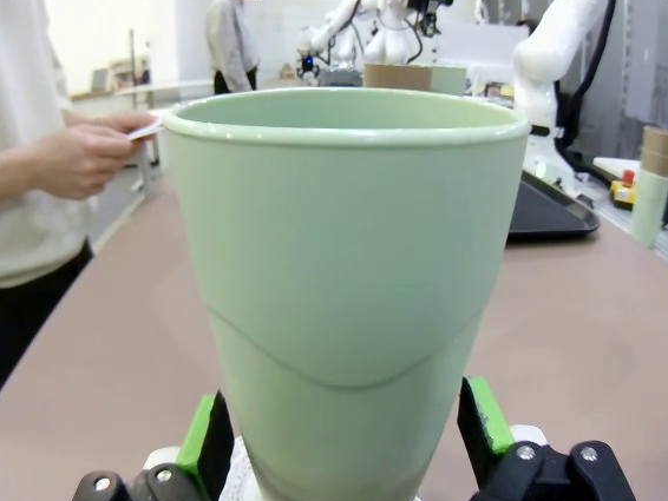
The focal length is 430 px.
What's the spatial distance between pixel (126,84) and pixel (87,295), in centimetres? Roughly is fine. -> 459
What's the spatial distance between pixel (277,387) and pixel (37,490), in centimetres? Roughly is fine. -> 17
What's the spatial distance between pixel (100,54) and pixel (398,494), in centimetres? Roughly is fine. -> 513
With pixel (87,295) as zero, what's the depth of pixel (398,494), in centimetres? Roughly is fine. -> -20
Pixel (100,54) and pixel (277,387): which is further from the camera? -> pixel (100,54)
